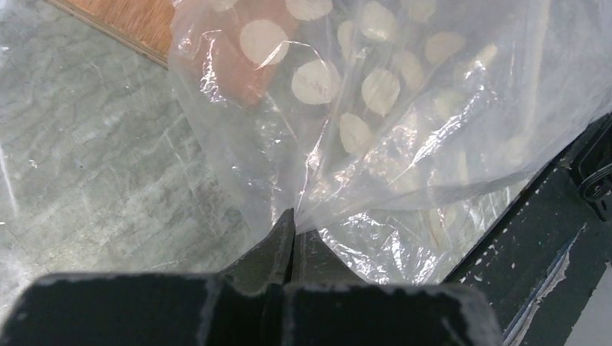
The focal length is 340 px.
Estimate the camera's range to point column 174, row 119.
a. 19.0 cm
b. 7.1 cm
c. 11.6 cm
a.
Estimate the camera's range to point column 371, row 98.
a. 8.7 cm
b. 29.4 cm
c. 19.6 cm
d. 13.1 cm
c.
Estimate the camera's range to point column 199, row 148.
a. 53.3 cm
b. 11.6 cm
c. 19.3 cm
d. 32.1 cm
c.
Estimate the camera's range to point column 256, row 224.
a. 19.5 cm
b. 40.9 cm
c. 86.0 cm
a.
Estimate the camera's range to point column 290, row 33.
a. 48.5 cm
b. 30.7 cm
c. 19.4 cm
c.
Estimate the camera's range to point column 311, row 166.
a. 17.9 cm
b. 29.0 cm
a.
